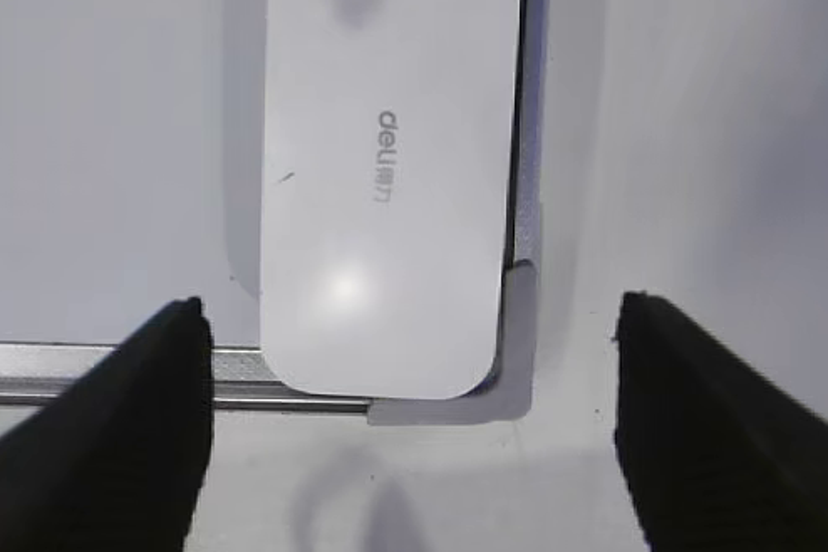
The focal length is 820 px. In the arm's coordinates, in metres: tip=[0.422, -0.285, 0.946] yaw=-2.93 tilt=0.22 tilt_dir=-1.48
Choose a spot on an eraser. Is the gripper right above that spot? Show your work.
Eraser: pixel (389, 133)
Spot straight below the gripper: (395, 210)
Gap right in the image ~ -0.002 m
Gap up in the image ~ 0.019 m
Image right, in the arm's axes = (cos(yaw), sin(yaw)) = (cos(-2.93), sin(-2.93)) = (-0.978, -0.210)
Image up, in the arm's axes = (-sin(yaw), cos(yaw)) = (0.210, -0.978)
Move = gap right * image right + gap up * image up = -0.002 * (-0.978, -0.210) + 0.019 * (0.210, -0.978) = (0.006, -0.018) m
Goal = tip + move = (0.422, -0.285) + (0.006, -0.018) = (0.428, -0.303) m
Distance to move = sqrt(0.006**2 + (-0.018)**2) = 0.019 m
Lined up (within 0.02 m)? 0.019 < 0.02, so yes
